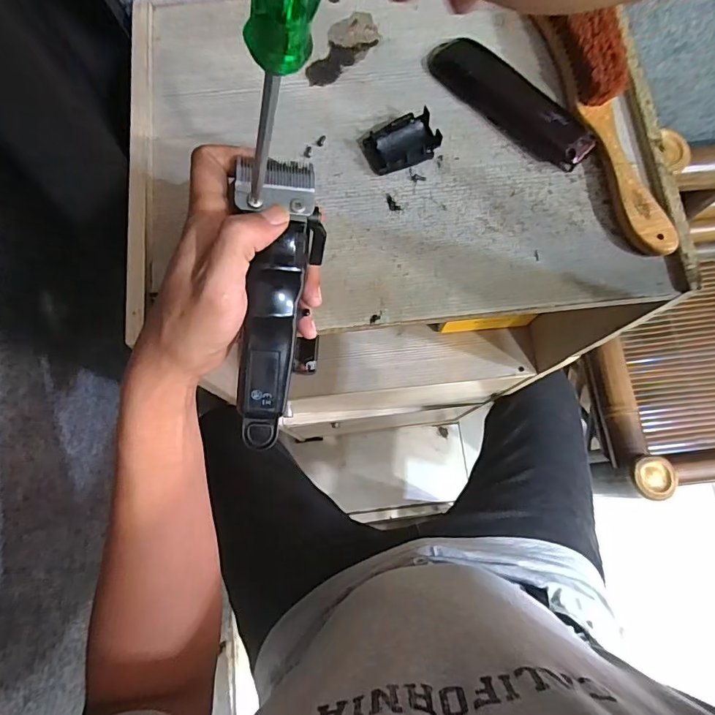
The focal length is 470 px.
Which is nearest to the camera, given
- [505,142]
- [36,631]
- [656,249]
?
[656,249]

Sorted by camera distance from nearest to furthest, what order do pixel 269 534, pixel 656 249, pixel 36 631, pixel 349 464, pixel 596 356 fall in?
pixel 656 249 → pixel 36 631 → pixel 269 534 → pixel 596 356 → pixel 349 464

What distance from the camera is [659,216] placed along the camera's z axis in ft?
1.075

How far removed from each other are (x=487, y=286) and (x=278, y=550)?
0.434 metres

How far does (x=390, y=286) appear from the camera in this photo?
13.27 inches

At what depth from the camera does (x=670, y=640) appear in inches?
17.72

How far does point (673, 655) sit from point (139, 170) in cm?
61.2

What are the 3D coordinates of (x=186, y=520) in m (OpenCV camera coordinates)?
(-0.118, 0.112, 0.322)

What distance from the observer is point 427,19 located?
384 mm

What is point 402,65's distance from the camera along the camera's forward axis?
1.241 ft

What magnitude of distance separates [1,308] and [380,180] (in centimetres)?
40.5

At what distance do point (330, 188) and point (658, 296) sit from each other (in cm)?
24.8

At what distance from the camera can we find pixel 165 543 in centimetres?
31.5

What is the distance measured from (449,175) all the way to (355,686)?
1.189 ft

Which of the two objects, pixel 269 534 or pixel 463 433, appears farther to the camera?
pixel 463 433

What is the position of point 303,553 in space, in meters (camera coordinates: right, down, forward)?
(-0.067, 0.245, 0.588)

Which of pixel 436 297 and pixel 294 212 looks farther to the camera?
pixel 436 297

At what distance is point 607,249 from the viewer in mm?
338

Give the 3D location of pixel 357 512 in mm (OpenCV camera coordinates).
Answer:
(-1, 386, 1169)

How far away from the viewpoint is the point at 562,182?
1.155 ft

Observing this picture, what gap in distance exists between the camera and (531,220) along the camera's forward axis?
34.6cm

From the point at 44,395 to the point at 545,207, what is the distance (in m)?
0.541

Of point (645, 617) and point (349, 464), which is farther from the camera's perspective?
point (349, 464)
